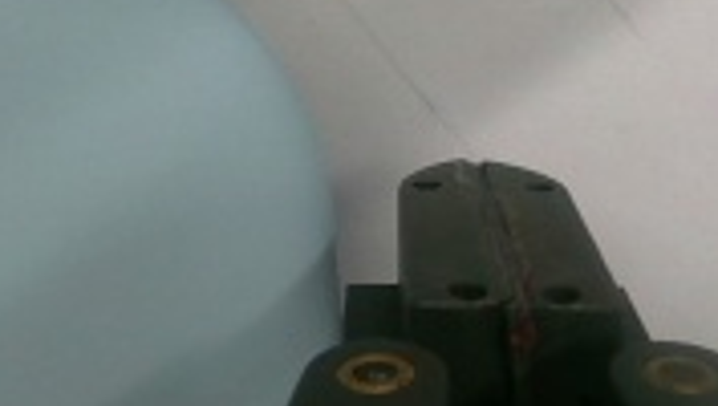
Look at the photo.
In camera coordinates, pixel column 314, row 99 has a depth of 12 centimeters.
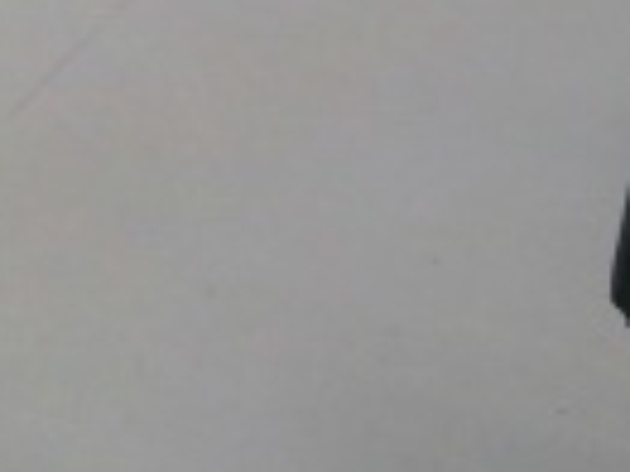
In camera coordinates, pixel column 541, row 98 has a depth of 26 centimeters.
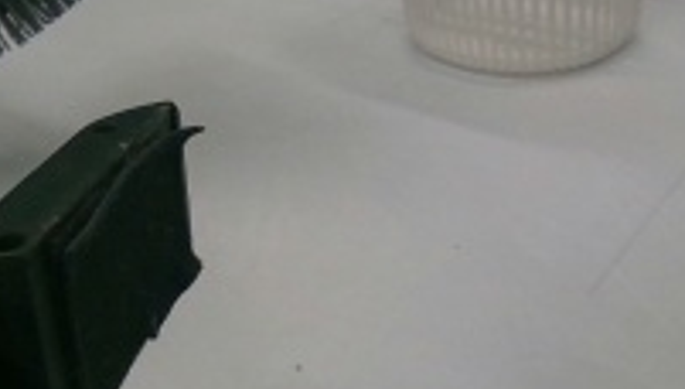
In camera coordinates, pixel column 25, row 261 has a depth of 7 centimeters.
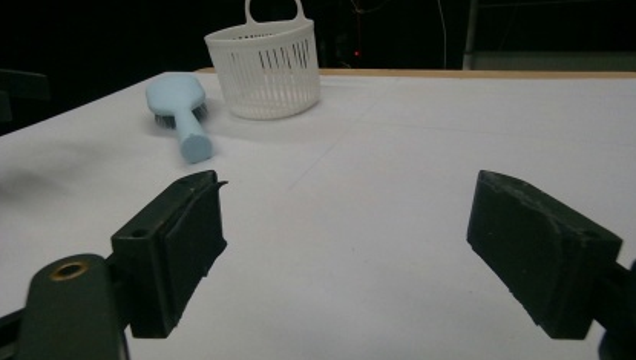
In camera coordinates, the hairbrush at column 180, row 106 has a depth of 39 centimeters.
